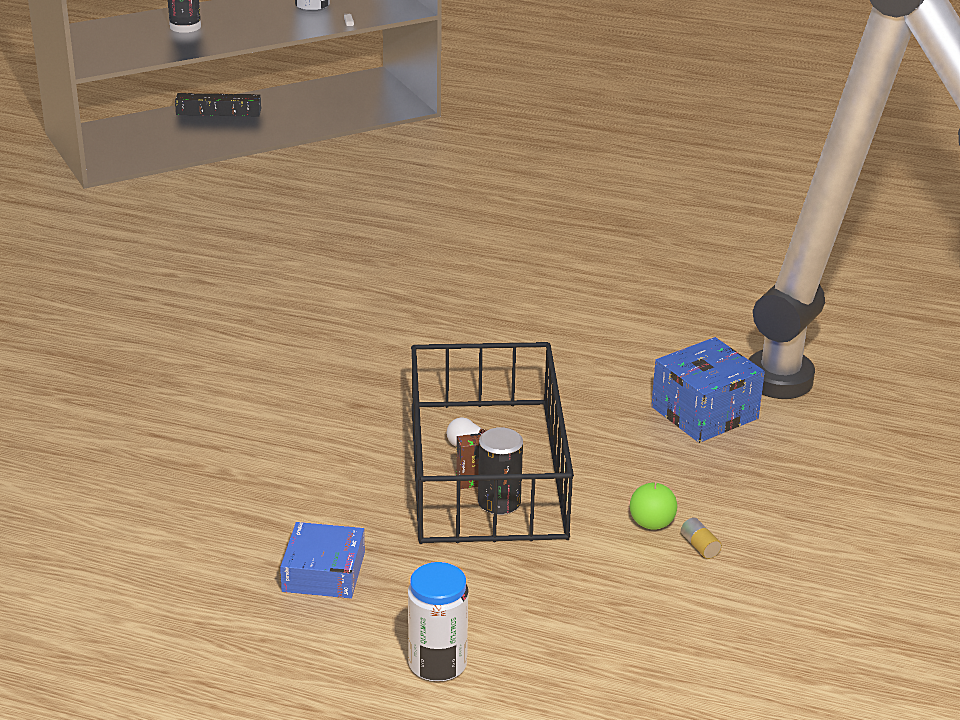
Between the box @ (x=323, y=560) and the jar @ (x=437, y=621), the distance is 0.9 feet.
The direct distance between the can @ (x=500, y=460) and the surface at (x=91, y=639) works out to 2.1 feet.
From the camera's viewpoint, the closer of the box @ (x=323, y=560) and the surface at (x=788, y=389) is the box @ (x=323, y=560).
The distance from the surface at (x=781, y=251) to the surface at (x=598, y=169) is 1.6 feet.
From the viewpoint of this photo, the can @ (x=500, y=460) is 8.5 feet away.
